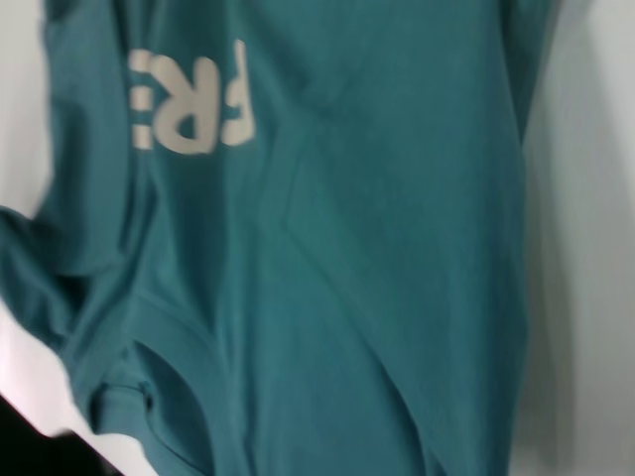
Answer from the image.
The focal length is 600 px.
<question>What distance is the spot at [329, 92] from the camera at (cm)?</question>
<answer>Maybe 26.0cm.</answer>
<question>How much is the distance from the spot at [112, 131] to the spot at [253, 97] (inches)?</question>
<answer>Estimated: 5.8in.</answer>
